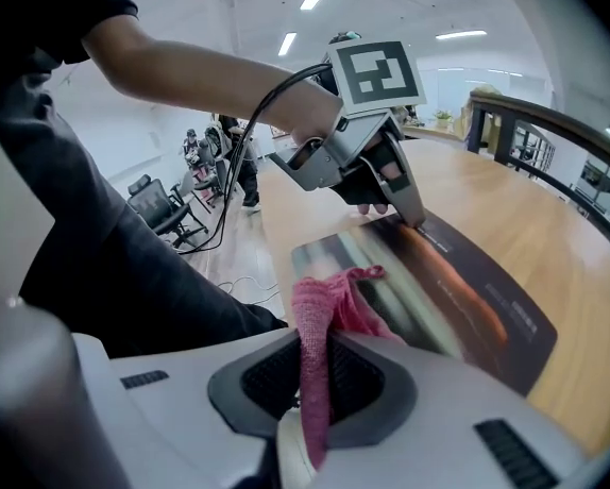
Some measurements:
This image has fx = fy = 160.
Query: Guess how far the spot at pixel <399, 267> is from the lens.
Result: Close to 13.6 cm.
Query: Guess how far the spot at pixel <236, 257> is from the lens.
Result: Close to 143.2 cm.
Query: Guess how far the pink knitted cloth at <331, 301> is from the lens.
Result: Close to 10.2 cm.
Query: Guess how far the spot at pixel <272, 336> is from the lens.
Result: Close to 8.9 cm.
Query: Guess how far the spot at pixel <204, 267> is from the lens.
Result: Close to 144.9 cm.
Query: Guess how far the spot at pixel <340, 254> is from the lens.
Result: Close to 16.7 cm.
